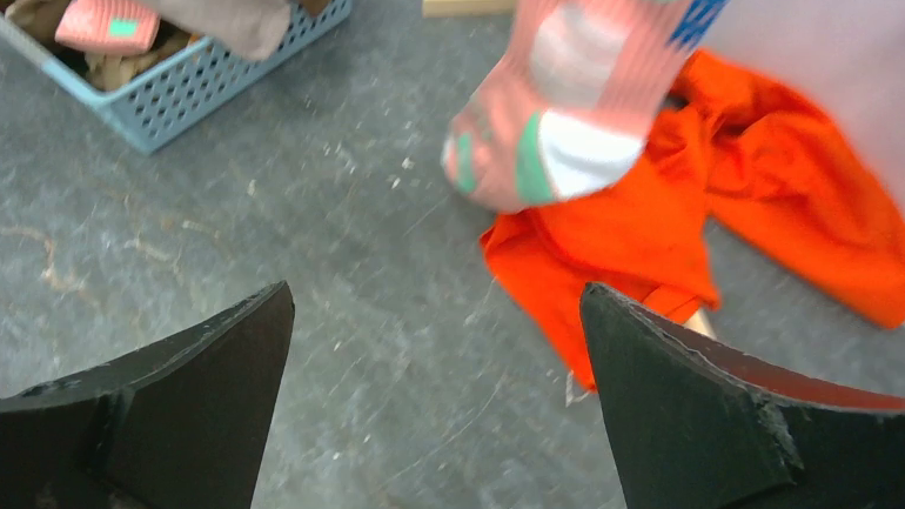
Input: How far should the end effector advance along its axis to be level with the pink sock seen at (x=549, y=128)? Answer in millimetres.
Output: 130 mm
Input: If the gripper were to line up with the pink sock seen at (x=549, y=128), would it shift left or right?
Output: Right
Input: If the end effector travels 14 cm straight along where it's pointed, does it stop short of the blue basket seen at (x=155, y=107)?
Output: Yes
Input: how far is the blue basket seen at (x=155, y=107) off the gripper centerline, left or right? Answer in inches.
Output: Left: 9.3 in
